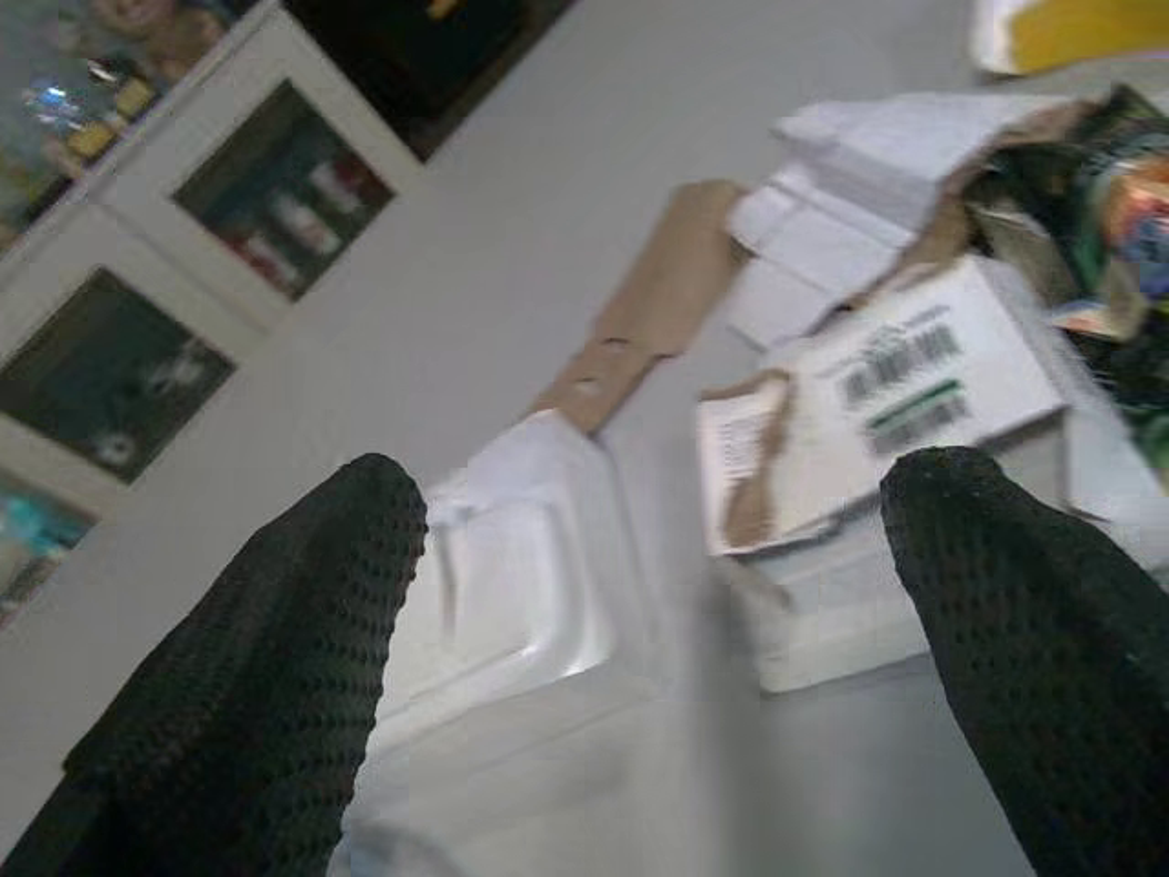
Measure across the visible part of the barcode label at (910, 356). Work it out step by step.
Physical span: about 3.3 cm
Opposite edges: (842, 390), (952, 336)
Span in the image = sqrt((952 - 842)^2 + (390 - 336)^2) = 123 px
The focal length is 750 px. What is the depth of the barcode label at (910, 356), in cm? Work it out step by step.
Depth = focal length * physical span / span in the image = 750 * 3.3 / 123 = 20.1 cm
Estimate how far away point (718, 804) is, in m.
0.188
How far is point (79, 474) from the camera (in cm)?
101.6
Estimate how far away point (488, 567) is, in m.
0.246
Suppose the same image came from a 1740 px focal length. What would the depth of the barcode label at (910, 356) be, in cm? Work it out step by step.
Depth = focal length * physical span / span in the image = 1740 * 3.3 / 123 = 46.7 cm
